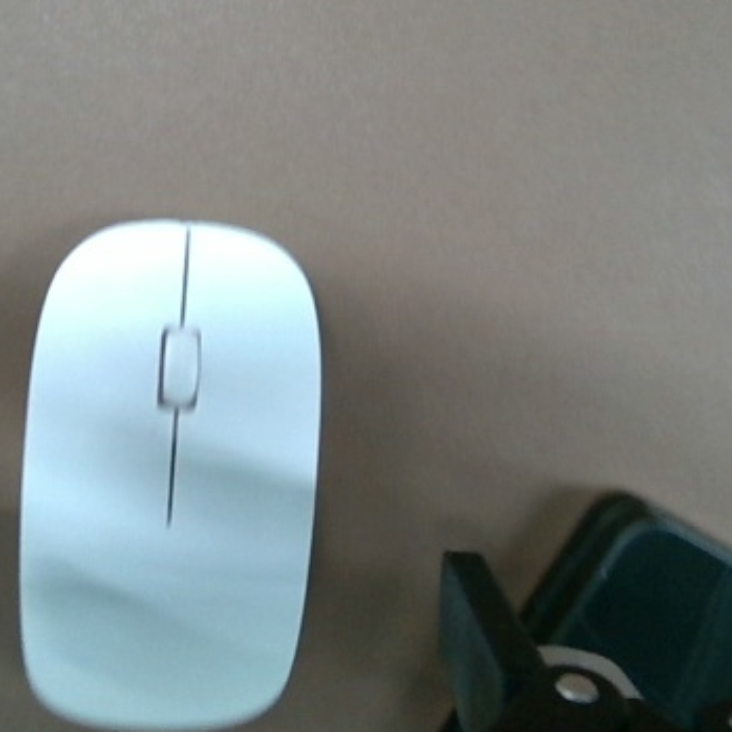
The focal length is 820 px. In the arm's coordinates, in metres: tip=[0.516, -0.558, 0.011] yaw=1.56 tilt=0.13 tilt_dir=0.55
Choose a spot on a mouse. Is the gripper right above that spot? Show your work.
Mouse: pixel (175, 496)
Where the gripper would land: (202, 562)
Gap right in the image ≈ -0.005 m
Gap up in the image ≈ 0.015 m
Image right, in the arm's axes = (cos(yaw), sin(yaw)) = (cos(1.56), sin(1.56)) = (0.011, 1.000)
Image up, in the arm's axes = (-sin(yaw), cos(yaw)) = (-1.000, 0.011)
Move = gap right × image right + gap up × image up = -0.005 × (0.011, 1.000) + 0.015 × (-1.000, 0.011) = (-0.015, -0.005) m
Goal = tip + move = (0.516, -0.558) + (-0.015, -0.005) = (0.501, -0.563) m
Length of the move = √((-0.015)² + (-0.005)²) = 0.016 m
Lined up (within 0.02 m)? 0.016 < 0.02, so yes
